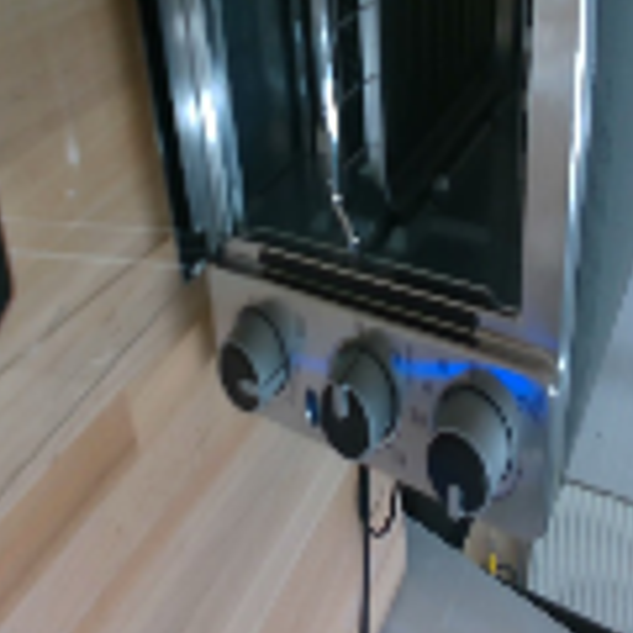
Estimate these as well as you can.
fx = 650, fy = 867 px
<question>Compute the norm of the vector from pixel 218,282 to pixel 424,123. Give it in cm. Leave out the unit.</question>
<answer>14.5</answer>
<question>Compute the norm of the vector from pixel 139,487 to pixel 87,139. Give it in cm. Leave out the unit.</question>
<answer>15.0</answer>
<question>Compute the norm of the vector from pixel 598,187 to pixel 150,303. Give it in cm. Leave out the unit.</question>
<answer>23.3</answer>
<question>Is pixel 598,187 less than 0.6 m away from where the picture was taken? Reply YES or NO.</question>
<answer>YES.</answer>
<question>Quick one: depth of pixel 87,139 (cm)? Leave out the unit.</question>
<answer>31.4</answer>
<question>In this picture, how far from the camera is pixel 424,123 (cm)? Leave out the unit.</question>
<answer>39.7</answer>
